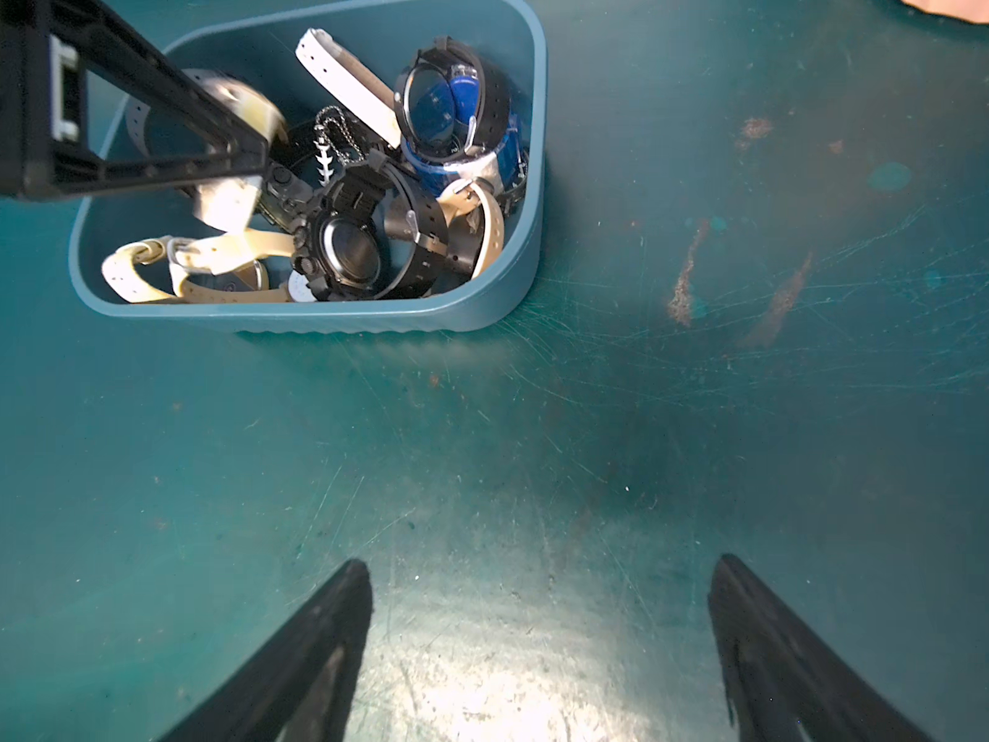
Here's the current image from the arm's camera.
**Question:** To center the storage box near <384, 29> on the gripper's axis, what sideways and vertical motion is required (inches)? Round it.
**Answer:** left by 3, then up by 5

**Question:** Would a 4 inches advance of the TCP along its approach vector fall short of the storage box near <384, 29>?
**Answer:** yes

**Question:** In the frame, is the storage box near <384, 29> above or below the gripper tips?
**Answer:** above

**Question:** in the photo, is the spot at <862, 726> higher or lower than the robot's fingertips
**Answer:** lower

